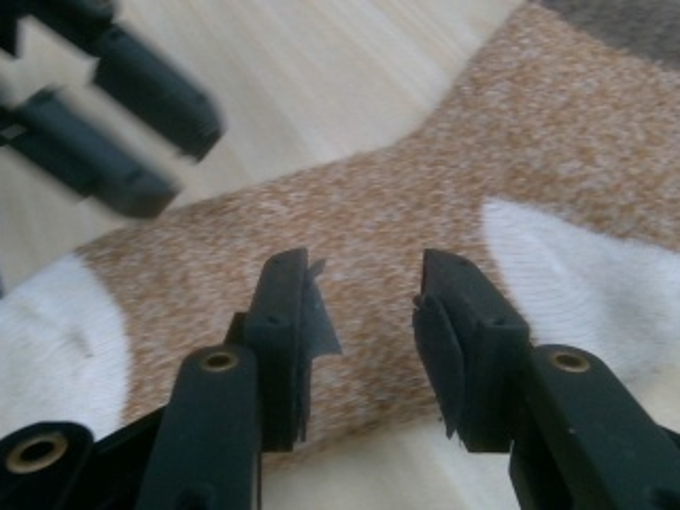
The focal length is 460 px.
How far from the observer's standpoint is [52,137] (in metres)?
0.11

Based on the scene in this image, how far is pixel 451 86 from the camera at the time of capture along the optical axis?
0.21m

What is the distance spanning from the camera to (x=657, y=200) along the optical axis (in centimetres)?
16.9

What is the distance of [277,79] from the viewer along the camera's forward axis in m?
0.22

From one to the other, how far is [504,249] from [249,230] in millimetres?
89

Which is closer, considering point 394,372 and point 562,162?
point 394,372

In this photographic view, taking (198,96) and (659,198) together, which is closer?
(198,96)

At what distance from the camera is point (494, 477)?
14.0 centimetres

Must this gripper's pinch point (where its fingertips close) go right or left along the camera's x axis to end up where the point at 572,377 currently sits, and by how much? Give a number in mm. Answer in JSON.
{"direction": "right", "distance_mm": 28}

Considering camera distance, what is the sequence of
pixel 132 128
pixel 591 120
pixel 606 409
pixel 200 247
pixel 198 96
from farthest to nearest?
1. pixel 132 128
2. pixel 591 120
3. pixel 200 247
4. pixel 198 96
5. pixel 606 409

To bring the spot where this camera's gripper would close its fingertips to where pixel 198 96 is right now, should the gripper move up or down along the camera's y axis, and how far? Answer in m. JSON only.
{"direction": "up", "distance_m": 0.052}

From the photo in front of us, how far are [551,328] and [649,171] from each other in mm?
80

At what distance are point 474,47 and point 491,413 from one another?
19.4cm

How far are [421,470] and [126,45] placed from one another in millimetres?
151

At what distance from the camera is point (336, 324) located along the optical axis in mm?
150

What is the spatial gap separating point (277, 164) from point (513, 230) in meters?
0.10

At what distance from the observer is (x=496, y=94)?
0.20m

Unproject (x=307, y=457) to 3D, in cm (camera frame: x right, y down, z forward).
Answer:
(-1.1, 6.4, 14.5)

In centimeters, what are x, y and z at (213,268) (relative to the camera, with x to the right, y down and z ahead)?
(-4.3, 0.5, 15.6)

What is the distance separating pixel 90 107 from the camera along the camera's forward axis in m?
0.22

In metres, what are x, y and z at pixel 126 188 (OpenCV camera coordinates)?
(-0.053, -0.017, 0.113)

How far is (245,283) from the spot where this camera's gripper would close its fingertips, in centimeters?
5.5

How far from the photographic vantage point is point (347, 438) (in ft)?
0.48

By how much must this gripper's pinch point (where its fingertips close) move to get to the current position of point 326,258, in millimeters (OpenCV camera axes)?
(-9, -5, 48)

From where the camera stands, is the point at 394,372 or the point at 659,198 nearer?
the point at 394,372

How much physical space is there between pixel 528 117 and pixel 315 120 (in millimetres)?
89

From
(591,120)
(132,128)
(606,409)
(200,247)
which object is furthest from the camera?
(132,128)
